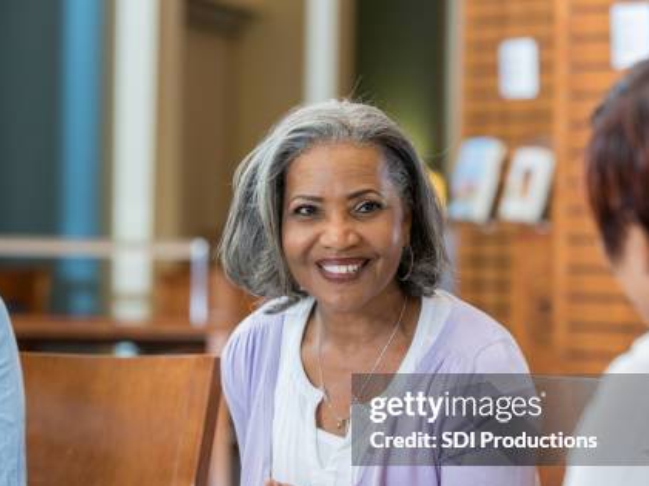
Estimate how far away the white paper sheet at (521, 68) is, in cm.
854.9
